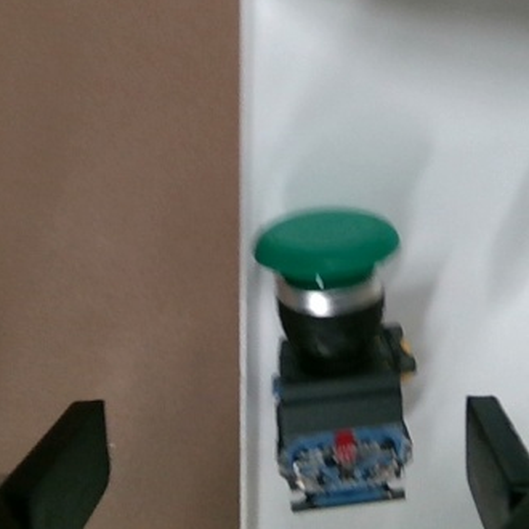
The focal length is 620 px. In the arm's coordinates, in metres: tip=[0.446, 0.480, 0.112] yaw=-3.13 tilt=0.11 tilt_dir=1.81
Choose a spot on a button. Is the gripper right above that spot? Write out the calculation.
Button: at (327, 345)
Spot straight below the gripper: (291, 325)
Offset right in the picture ≈ 0.012 m
Offset up in the picture ≈ -0.006 m
Picture right, in the arm's axes = (cos(yaw), sin(yaw)) = (cos(-3.13), sin(-3.13)) = (-1.000, -0.012)
Picture up, in the arm's axes = (-sin(yaw), cos(yaw)) = (0.012, -1.000)
Move = offset right × picture right + offset up × picture up = 0.012 × (-1.000, -0.012) + (-0.006) × (0.012, -1.000) = (-0.012, 0.006) m
Goal = tip + move = (0.446, 0.480) + (-0.012, 0.006) = (0.434, 0.486) m
Distance to move = √((-0.012)² + 0.006²) = 0.013 m
Lined up (within 0.02 m)? 0.013 < 0.02, so yes
